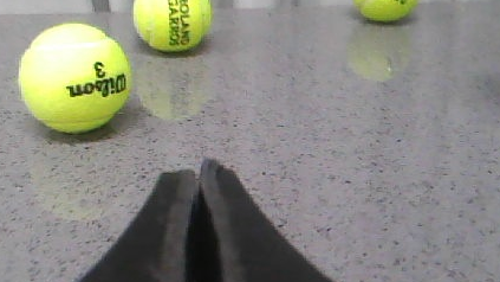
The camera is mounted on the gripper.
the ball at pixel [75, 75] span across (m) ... 0.064
